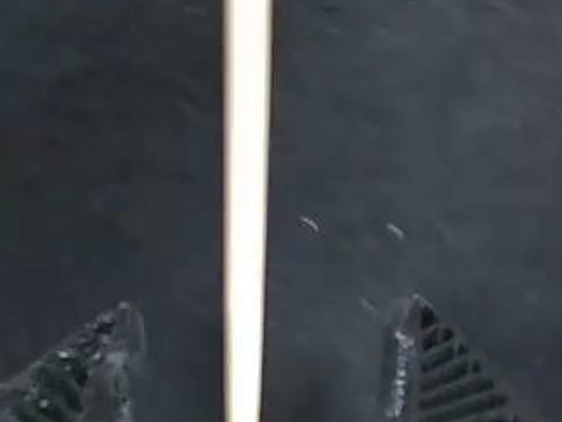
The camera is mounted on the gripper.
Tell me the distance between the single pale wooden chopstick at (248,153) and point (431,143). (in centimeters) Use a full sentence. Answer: A string stretched from the single pale wooden chopstick at (248,153) to point (431,143) would measure 3.5 cm.
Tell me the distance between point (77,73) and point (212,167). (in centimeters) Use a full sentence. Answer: A string stretched from point (77,73) to point (212,167) would measure 3.1 cm.
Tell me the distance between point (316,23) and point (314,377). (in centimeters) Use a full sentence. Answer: A string stretched from point (316,23) to point (314,377) would measure 6.9 cm.
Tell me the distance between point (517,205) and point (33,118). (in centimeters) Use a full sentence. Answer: A string stretched from point (517,205) to point (33,118) would measure 9.5 cm.
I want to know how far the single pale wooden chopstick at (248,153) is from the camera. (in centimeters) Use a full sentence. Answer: The estimated depth of the single pale wooden chopstick at (248,153) from the camera is 15.0 cm.
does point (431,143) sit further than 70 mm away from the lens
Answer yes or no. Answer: Yes.
